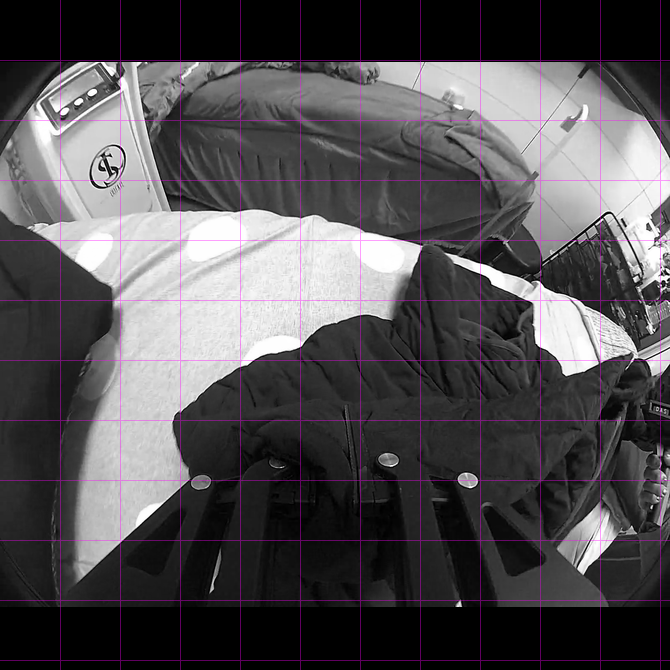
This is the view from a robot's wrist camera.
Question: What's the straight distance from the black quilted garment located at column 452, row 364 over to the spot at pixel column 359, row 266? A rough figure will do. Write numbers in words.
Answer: fifteen centimetres

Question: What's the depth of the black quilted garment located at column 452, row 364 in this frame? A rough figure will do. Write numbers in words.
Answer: twenty-two centimetres

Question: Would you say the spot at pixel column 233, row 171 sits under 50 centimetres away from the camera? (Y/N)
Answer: N

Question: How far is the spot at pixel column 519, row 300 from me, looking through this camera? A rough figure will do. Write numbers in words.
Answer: twenty-nine centimetres

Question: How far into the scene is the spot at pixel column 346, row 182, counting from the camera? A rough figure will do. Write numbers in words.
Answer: sixty-six centimetres

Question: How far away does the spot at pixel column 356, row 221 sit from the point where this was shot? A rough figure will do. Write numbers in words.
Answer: seventy-eight centimetres

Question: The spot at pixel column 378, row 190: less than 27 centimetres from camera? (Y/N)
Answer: N

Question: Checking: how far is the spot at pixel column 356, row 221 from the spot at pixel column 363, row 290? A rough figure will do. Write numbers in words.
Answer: sixty-one centimetres

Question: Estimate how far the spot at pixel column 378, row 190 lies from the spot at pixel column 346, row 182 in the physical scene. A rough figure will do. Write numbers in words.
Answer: ten centimetres

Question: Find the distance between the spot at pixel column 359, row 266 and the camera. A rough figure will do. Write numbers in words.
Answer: twenty-nine centimetres

